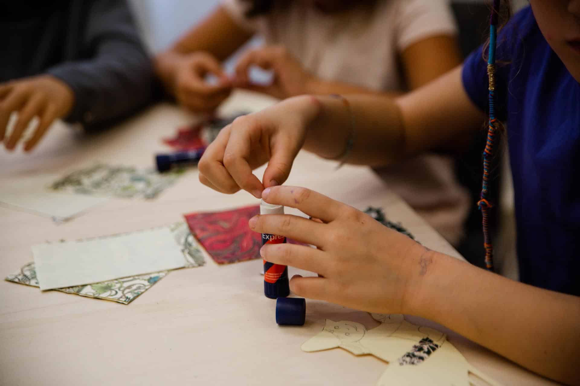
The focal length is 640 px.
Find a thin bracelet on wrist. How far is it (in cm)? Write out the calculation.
Location: (349, 134)
Edges: (343, 164), (346, 98)
Size in the image = √((346 − 343)² + (164 − 98)²) = 66 px
True size ≈ 6.8 cm
Depth = focal length × true size / size in the image = 640 × 6.8 / 66 = 65.9 cm
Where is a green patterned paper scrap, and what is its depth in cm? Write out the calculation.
Location: (122, 284)
Edges: (7, 280), (202, 254)
Size in the image = √((202 − 7)² + (280 − 254)²) = 197 px
True size ≈ 16.2 cm
Depth = focal length × true size / size in the image = 640 × 16.2 / 197 = 52.6 cm
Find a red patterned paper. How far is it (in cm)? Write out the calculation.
Location: (227, 234)
Edges: (187, 223), (297, 242)
Size in the image = √((297 − 187)² + (242 − 223)²) = 112 px
True size ≈ 10.3 cm
Depth = focal length × true size / size in the image = 640 × 10.3 / 112 = 58.9 cm
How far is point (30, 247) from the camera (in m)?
0.57
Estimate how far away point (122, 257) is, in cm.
55.4
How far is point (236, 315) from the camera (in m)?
0.48
